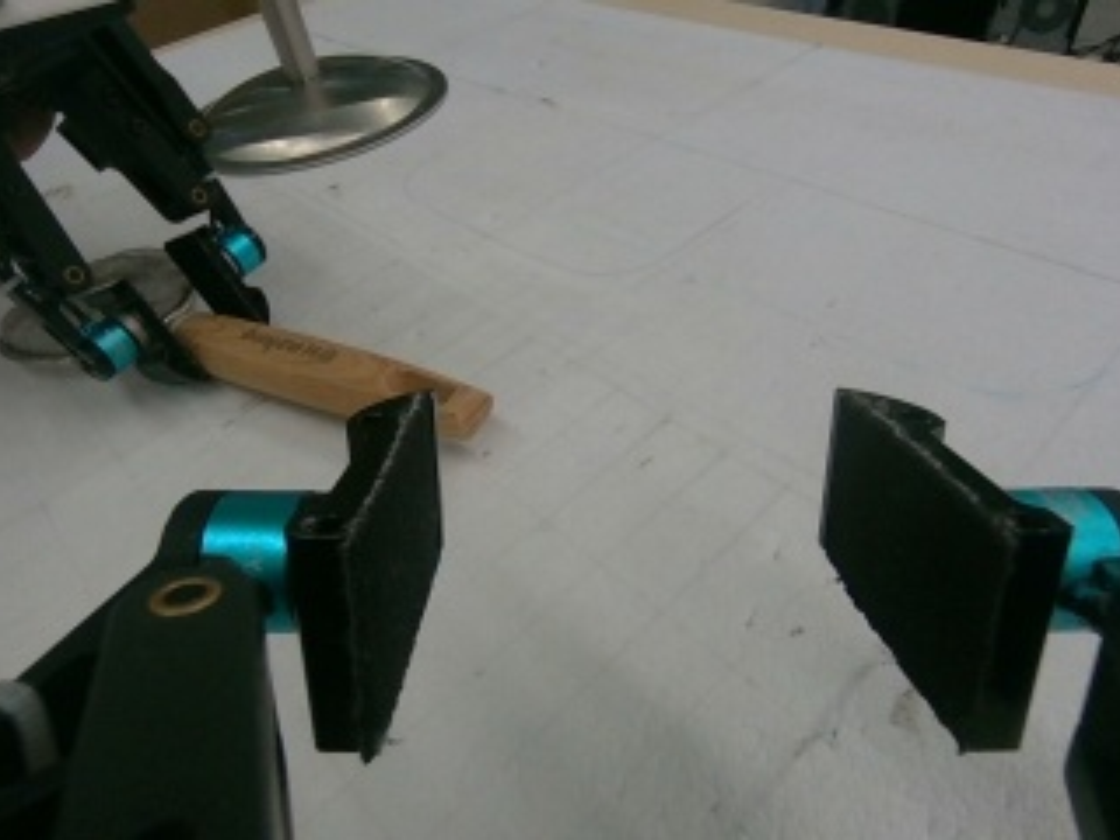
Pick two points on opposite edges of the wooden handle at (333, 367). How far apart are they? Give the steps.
Physical size ≈ 2.0 cm
Opposite edges: (323, 407), (340, 343)
Size in the image = √((340 − 323)² + (407 − 343)²) = 66 px
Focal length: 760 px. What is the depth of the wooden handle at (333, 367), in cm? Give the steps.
Depth = focal length × physical size ÷ size in the image = 760 × 2.0 ÷ 66 = 23.0 cm
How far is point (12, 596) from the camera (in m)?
0.199
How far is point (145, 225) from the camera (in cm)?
34.6
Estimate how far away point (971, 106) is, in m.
0.323
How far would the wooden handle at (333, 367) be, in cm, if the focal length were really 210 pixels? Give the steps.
Depth = focal length × physical size ÷ size in the image = 210 × 2.0 ÷ 66 = 6.4 cm
